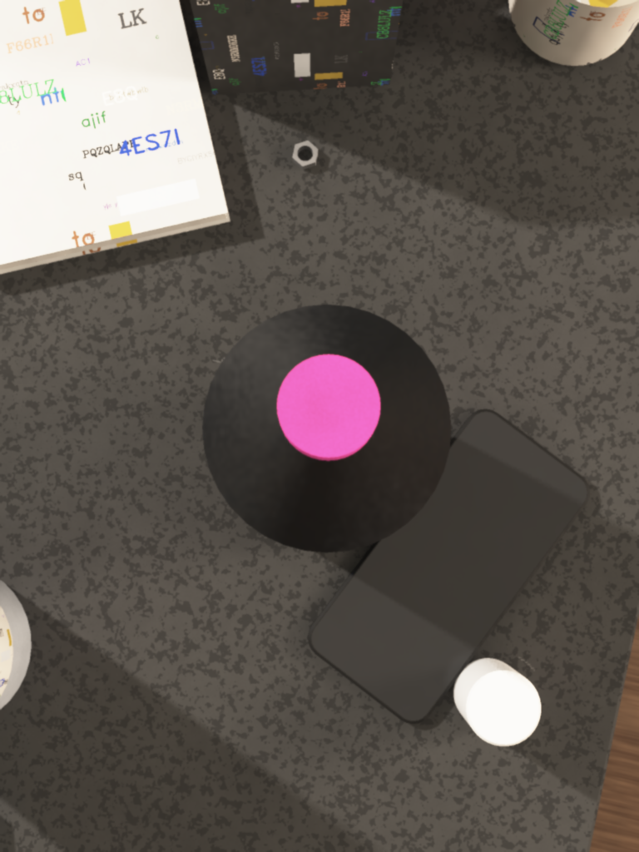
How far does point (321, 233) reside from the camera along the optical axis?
680 mm

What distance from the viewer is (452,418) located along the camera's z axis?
67.2cm

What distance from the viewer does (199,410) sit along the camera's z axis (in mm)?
672

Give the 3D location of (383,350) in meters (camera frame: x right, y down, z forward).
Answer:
(0.022, -0.025, 0.415)

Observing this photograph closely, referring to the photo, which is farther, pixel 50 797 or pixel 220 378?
pixel 50 797

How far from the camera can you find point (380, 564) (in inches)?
25.89

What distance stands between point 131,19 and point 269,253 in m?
0.145

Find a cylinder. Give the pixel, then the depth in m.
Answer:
(497, 701), 0.602 m

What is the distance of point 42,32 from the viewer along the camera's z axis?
66.9 centimetres

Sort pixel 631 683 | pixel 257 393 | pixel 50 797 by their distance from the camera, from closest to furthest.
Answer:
pixel 257 393
pixel 50 797
pixel 631 683

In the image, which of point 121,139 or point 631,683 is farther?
point 631,683

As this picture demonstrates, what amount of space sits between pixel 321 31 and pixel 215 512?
0.253 meters

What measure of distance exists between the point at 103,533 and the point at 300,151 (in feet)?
0.770

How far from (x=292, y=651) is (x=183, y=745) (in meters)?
0.076

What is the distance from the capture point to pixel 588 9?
610mm

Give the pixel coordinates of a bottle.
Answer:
(326,428)

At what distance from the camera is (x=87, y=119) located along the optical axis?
66.5cm

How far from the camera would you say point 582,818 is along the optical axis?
655 mm

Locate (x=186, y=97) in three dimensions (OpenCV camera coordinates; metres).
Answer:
(-0.071, -0.176, 0.666)
